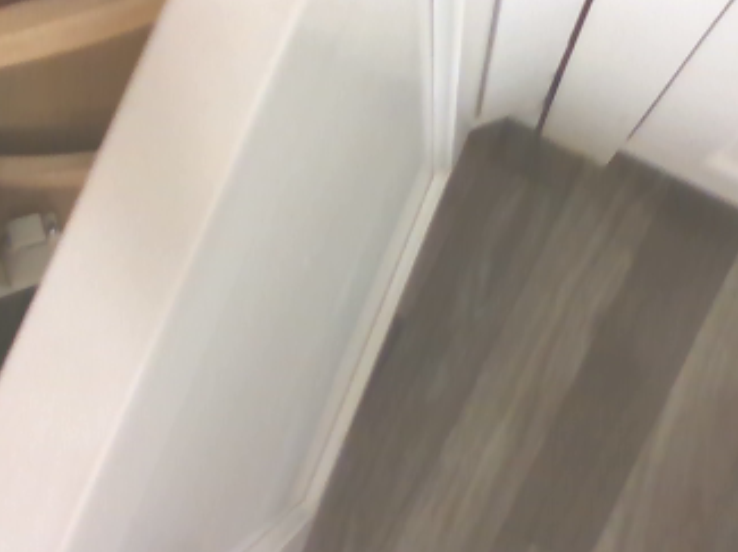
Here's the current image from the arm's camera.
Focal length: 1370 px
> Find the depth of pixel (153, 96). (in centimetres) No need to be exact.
Maybe 21 cm.
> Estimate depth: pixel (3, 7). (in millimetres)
551 mm from the camera.
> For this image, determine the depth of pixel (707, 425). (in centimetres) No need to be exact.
Maybe 97 cm.
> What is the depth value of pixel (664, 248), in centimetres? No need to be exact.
It's roughly 98 cm from the lens.
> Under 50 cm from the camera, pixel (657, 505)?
Nope.
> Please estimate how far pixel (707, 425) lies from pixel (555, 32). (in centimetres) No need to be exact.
36 cm
